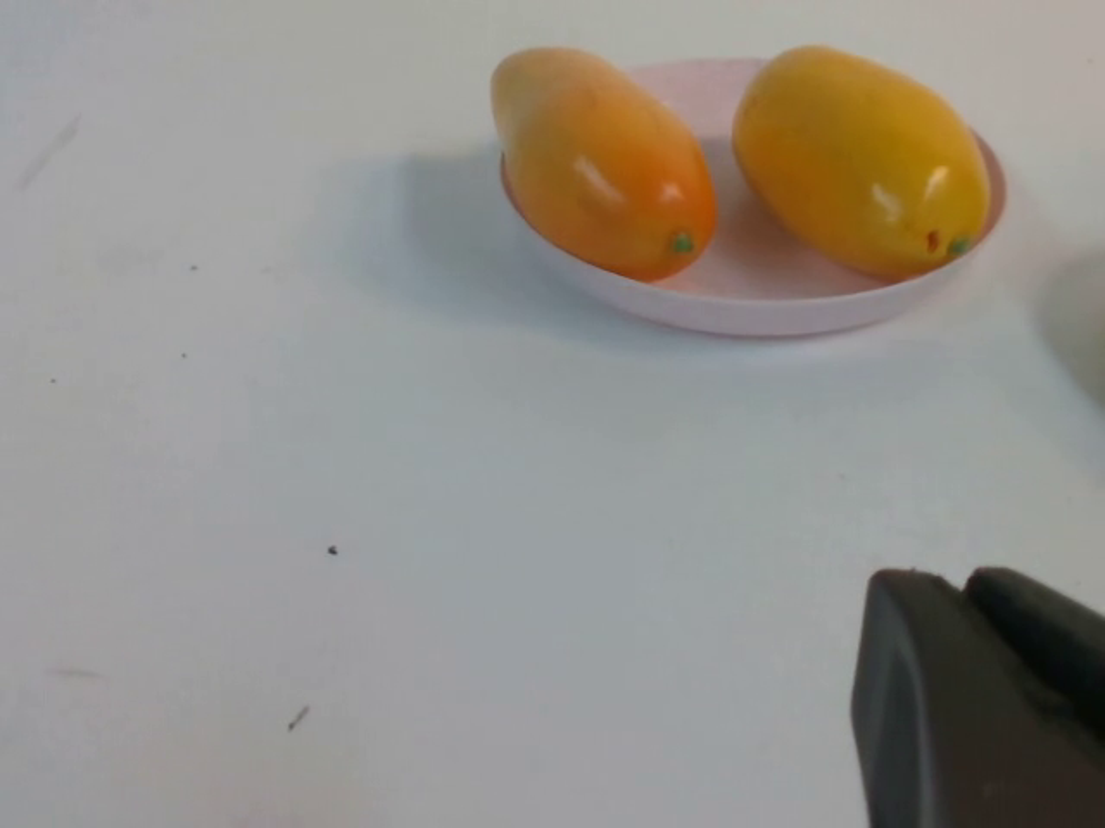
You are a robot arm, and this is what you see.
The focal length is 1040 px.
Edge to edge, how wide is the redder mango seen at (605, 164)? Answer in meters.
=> 0.061 m
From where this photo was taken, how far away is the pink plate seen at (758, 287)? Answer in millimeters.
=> 367 mm
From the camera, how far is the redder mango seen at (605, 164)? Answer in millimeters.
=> 330 mm
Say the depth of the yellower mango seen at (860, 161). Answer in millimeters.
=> 338 mm
